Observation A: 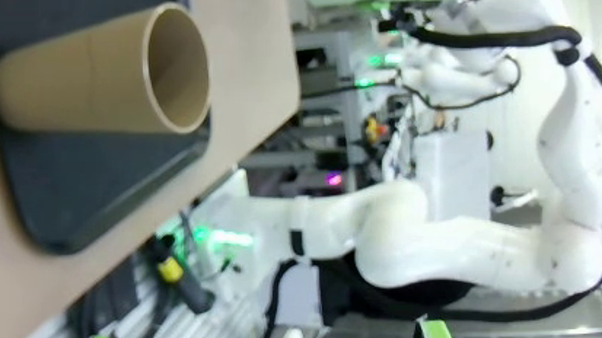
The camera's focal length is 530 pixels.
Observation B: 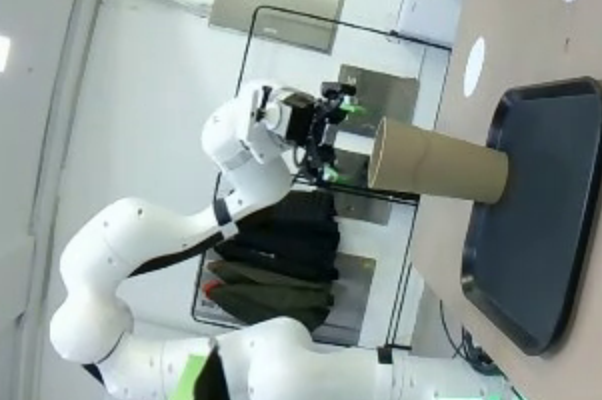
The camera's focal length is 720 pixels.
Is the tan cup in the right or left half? Right.
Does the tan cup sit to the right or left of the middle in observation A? Left.
